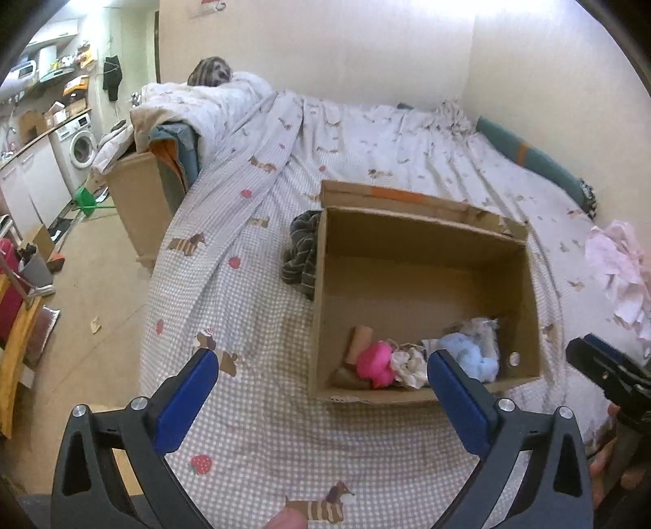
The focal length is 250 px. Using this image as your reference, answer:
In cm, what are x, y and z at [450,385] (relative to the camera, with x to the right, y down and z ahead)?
(5.0, 4.3, 8.2)

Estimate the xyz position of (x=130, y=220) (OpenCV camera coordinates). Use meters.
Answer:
(-0.706, -0.207, 0.707)

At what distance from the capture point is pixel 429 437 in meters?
0.23

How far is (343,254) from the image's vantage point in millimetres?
339

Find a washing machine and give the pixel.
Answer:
(79, 149)

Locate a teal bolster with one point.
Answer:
(541,163)

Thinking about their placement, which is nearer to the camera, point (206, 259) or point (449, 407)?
point (449, 407)

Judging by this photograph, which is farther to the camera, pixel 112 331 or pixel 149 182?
pixel 112 331

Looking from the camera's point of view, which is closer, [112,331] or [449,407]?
[449,407]

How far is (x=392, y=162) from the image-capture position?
28.01 inches

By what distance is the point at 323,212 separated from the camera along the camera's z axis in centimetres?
24.5

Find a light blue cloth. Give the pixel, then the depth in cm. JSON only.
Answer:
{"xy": [474, 352], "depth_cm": 25.2}

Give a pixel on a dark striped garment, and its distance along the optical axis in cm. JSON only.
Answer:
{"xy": [303, 252], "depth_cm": 35.3}

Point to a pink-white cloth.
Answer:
[623,269]

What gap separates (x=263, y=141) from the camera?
0.60 metres

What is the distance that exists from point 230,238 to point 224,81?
88.2cm

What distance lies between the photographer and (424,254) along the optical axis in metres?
0.33

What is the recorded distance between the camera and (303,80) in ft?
4.01

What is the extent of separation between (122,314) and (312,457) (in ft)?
3.49

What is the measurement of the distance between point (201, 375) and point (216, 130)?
0.62 m

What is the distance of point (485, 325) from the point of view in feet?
0.92

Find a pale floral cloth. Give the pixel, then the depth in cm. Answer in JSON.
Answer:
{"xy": [409, 362], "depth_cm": 25.6}

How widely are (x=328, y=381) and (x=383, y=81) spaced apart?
175.3cm
